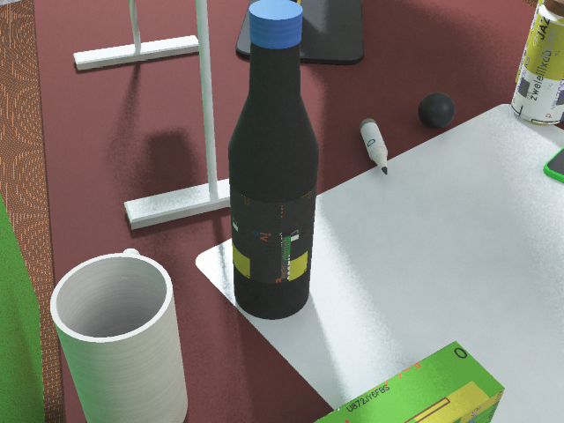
(1) Find the real distance, not the image one, between the mug at [129, 360] and the ball at [436, 110].
Options: 228 mm | 1756 mm | 450 mm | 889 mm
Solution: 450 mm
(2) the depth at the ball at [436, 110]?
Options: 1105 mm | 658 mm
Solution: 658 mm
(3) Estimate how far from the lens the marker at [374, 143] is.
Options: 628 mm | 1158 mm
Solution: 628 mm
(4) Give me the range from the camera to the bottle at [273, 171].
Options: 603 mm | 383 mm
Solution: 383 mm
(5) what depth is the spot at [440, 409] at
Options: 210 mm | 371 mm
Solution: 371 mm
(6) Which lies at the greater depth: the mug at [129, 360] or the spot at [501, 113]?
Options: the mug at [129, 360] | the spot at [501, 113]
Solution: the spot at [501, 113]
(7) how far is the bottle at [273, 171] from the marker at [374, 143] in real life
Options: 268 mm | 567 mm | 127 mm
Solution: 268 mm
(8) Please give distance of the spot at [485, 403] from the spot at [440, 409].
Options: 31 mm | 55 mm
Solution: 31 mm
